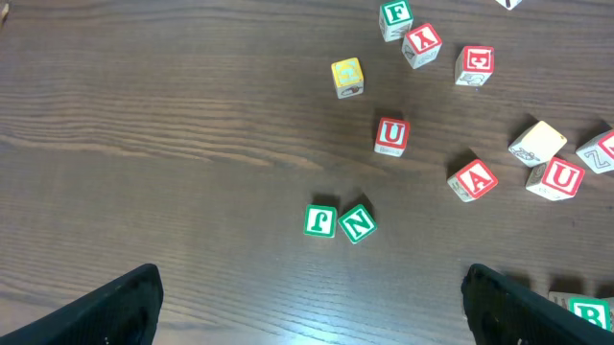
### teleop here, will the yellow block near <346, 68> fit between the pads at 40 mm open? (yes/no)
Yes.

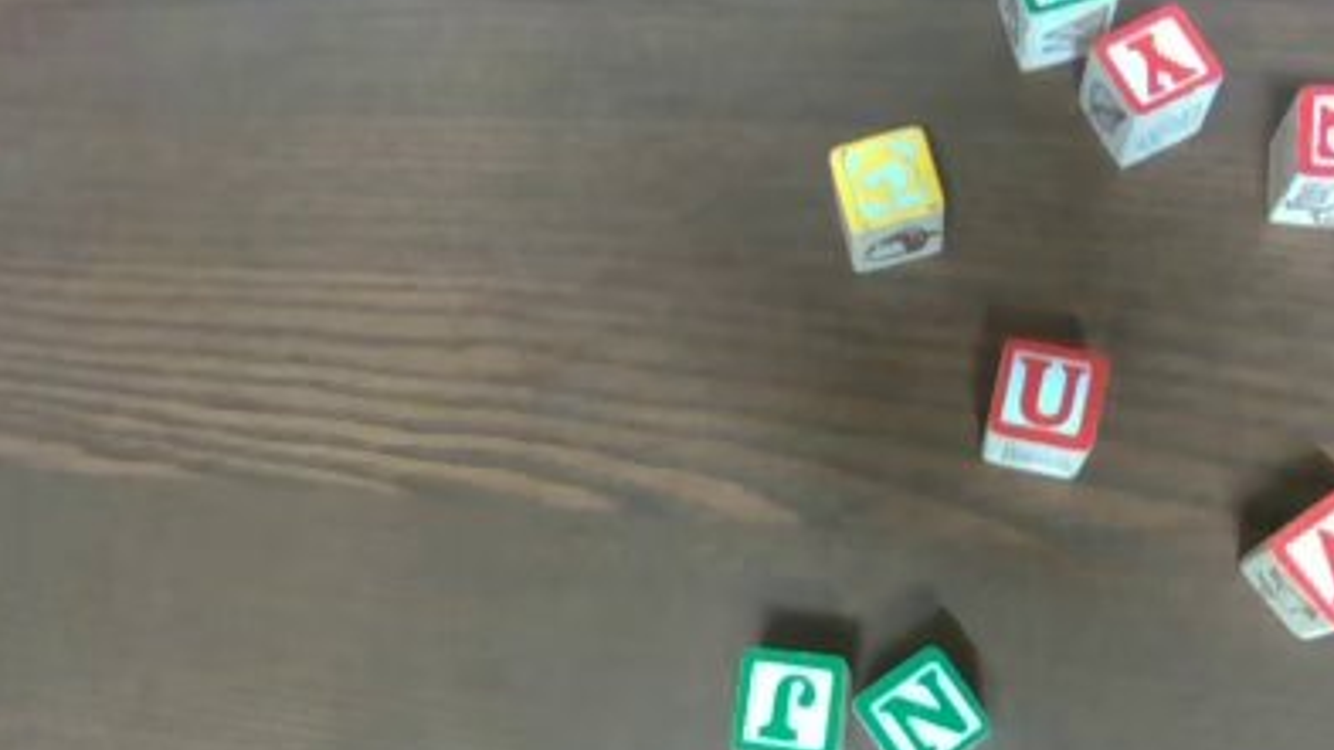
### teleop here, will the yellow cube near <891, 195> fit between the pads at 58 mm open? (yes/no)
Yes.

